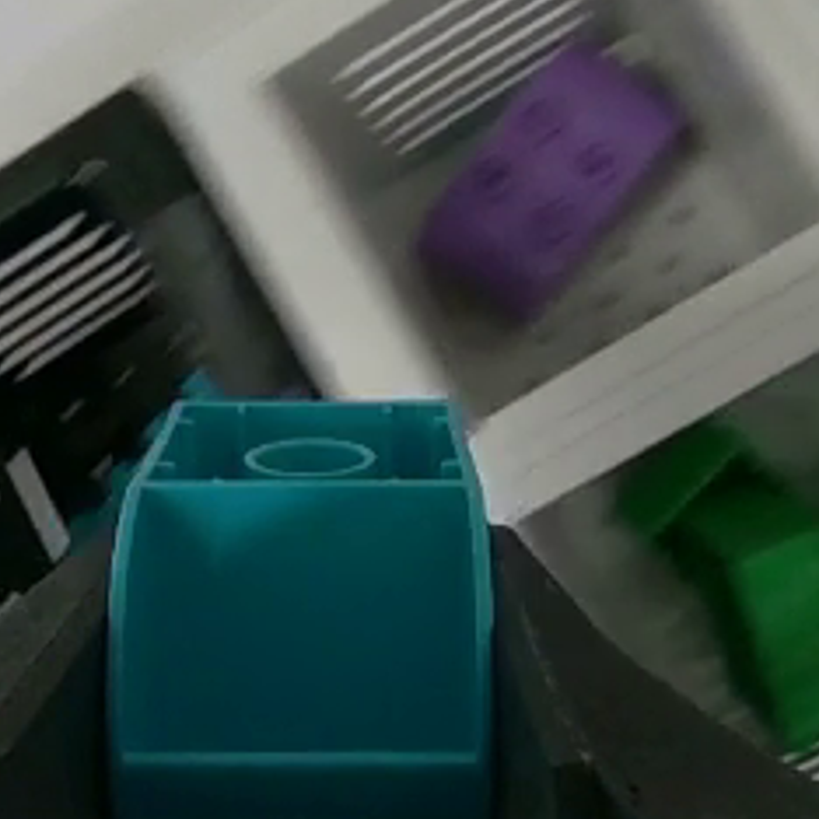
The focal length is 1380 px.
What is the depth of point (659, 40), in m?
0.304
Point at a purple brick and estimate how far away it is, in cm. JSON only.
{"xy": [582, 141], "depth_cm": 30.3}
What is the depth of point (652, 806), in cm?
7.5
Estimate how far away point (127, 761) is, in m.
0.116
